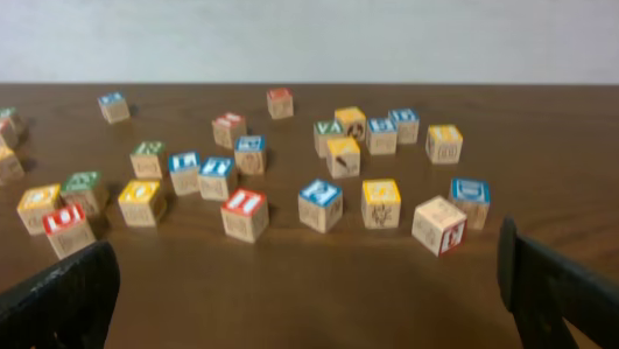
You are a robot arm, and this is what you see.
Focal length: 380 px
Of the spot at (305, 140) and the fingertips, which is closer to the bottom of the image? the fingertips
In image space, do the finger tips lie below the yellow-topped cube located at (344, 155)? yes
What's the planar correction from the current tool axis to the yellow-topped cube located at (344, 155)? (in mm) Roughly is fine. 38 millimetres to the right; 105 millimetres down
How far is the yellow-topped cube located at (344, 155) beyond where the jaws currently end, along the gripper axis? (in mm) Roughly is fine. 269 millimetres
